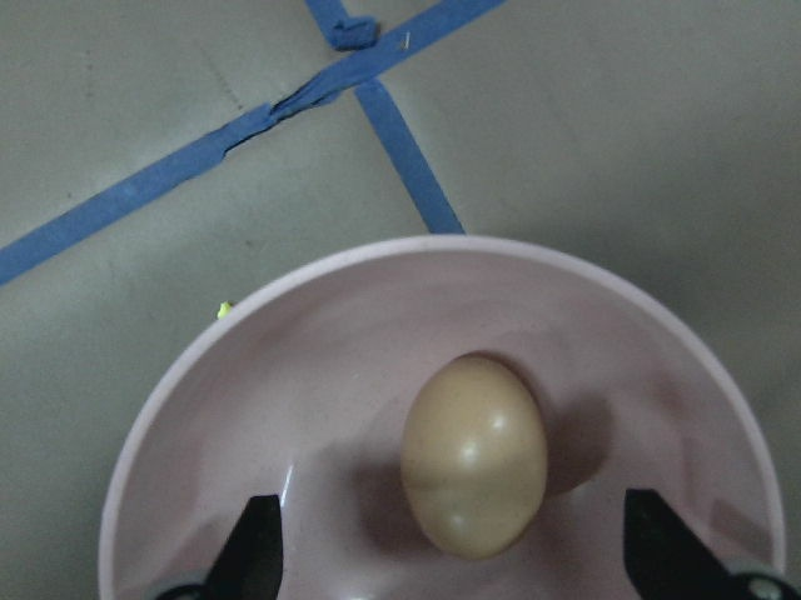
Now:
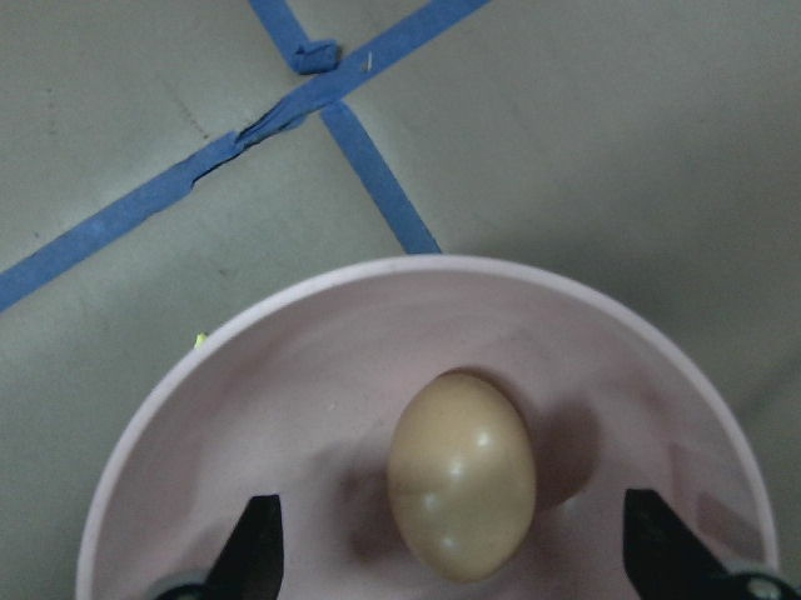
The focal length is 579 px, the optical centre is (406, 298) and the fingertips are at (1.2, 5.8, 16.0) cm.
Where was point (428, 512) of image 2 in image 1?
[440, 491]
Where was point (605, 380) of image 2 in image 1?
[623, 371]
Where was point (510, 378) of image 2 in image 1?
[527, 363]
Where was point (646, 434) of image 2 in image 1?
[661, 426]
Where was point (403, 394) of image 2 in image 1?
[421, 373]
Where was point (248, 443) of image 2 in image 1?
[266, 412]
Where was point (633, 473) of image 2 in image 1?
[644, 464]
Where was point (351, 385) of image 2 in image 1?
[369, 362]
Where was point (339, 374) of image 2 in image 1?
[359, 350]
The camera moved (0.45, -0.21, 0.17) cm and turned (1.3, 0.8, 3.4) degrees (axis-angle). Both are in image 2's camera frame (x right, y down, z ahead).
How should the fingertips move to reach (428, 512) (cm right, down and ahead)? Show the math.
In image 1: (440, 491)
Lens distortion: small
With the camera's turn undone = (440, 491) rotated by (-1.3, -0.8, -3.4) degrees = (444, 503)
Disparity in x = 444 - 428 = 16 px
Pixels from centre = 444 - 406 = 38 px
Depth = (focal length * move right - pixels from centre * move ahead) / disparity = (579 * 0.45 - 38 * 0.17) / 16 = (260.55 - 6.46) / 16 = 254.09 / 16 = 15.9 cm
Right of the camera = (x - centre x) * depth / focal length = (428 - 406) * 15.9 / 579 = 0.6 cm
Down from the camera = (y - centre y) * depth / focal length = (512 - 298) * 15.9 / 579 = 5.9 cm
From the fingertips = (right, down, depth) - fingertips = (0.6, 5.9, 15.9) - (1.2, 5.8, 16.0) = (-0.6, 0.1, -0.1) cm
If I closed now, would that point be between the fingertips? yes
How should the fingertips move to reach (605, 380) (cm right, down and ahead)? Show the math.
In image 1: (623, 371)
Lens distortion: small
With the camera's turn undone = (623, 371) rotated by (-1.3, -0.8, -3.4) degrees = (619, 371)
Disparity in x = 619 - 605 = 14 px
Pixels from centre = 619 - 406 = 213 px
Depth = (focal length * move right - pixels from centre * move ahead) / disparity = (579 * 0.45 - 213 * 0.17) / 14 = (260.55 - 36.21) / 14 = 224.34 / 14 = 16.0 cm
Right of the camera = (x - centre x) * depth / focal length = (605 - 406) * 16.0 / 579 = 5.5 cm
Down from the camera = (y - centre y) * depth / focal length = (380 - 298) * 16.0 / 579 = 2.3 cm
From the fingertips = (right, down, depth) - fingertips = (5.5, 2.3, 16.0) - (1.2, 5.8, 16.0) = (4.3, -3.5, 0.0) cm
If I closed now, would that point be between the fingertips? no
